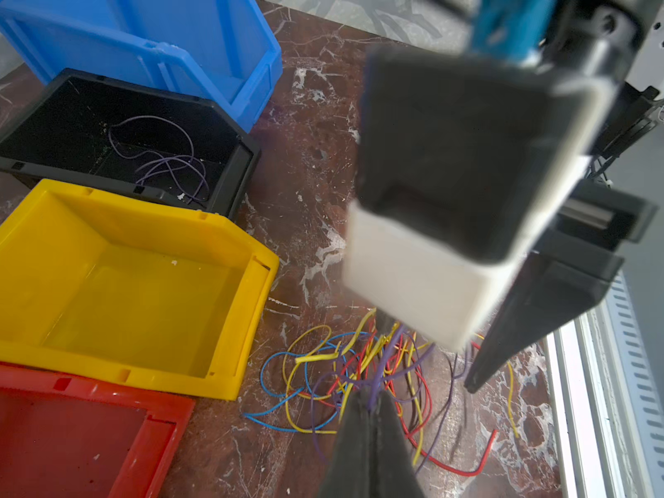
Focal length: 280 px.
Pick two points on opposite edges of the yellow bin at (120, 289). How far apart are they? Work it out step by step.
Real size ~ 12.5 cm
Opposite edges: (103, 380), (137, 200)
Size in the image = sqrt((137 - 103)**2 + (380 - 200)**2) = 183 px
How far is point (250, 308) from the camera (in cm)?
24.3
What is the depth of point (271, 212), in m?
0.331
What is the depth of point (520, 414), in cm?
27.7
